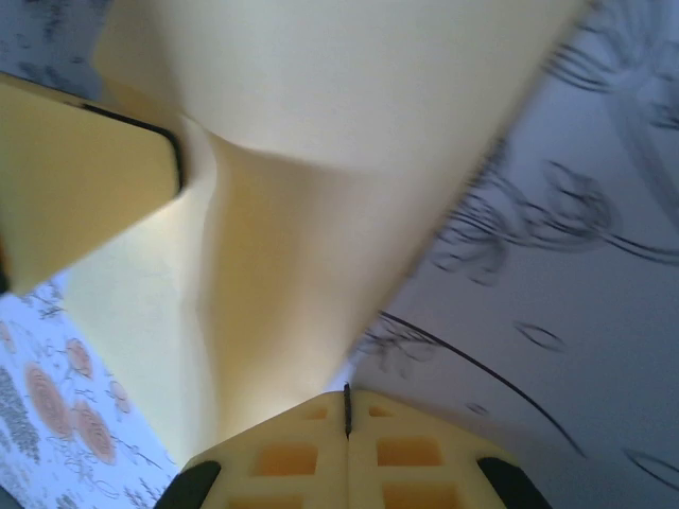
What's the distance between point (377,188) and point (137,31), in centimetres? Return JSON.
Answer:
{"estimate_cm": 7.3}
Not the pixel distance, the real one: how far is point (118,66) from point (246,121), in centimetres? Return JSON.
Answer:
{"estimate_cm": 4.6}
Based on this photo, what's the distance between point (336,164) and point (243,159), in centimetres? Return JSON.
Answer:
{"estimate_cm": 2.4}
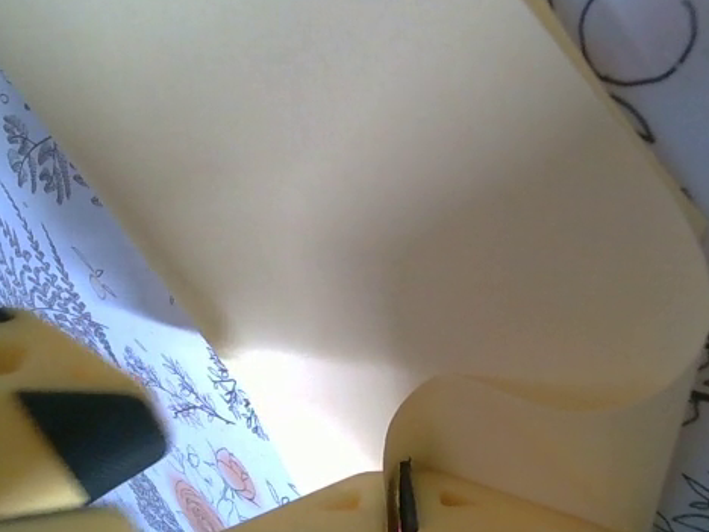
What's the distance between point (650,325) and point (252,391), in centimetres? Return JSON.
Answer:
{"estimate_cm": 8.7}
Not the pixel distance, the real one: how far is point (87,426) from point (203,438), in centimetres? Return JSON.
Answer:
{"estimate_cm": 6.6}
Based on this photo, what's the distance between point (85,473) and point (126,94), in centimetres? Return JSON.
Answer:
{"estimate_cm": 6.4}
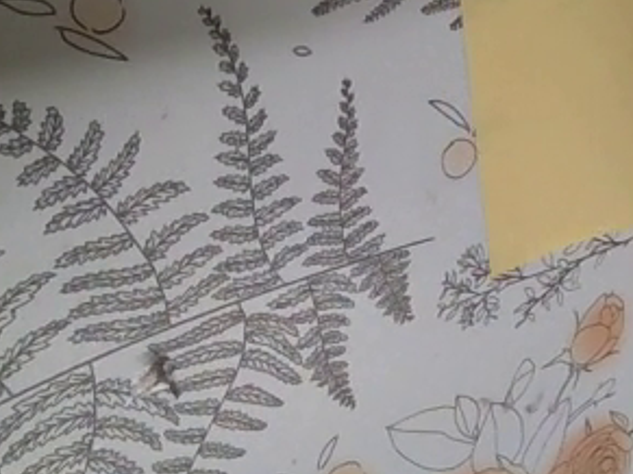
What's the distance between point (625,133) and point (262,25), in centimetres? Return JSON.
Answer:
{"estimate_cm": 9.1}
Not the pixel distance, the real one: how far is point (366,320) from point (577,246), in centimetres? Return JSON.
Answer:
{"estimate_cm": 5.7}
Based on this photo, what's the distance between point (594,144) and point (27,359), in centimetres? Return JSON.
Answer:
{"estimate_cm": 11.9}
